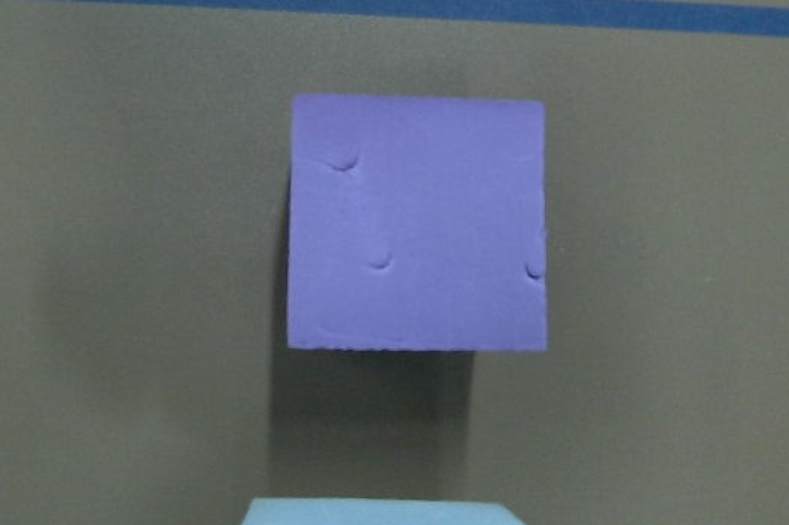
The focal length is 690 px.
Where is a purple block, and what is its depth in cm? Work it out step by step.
Position in the image: (417, 192)
Edges: (290, 221), (543, 225)
Size in pixels = sqrt((543 - 290)^2 + (225 - 221)^2) = 253 px
Real size ≈ 6.0 cm
Depth = focal length * real size / size in pixels = 690 * 6.0 / 253 = 16.4 cm
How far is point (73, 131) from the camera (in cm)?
21.9
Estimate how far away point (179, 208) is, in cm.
21.9
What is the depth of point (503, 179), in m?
0.164
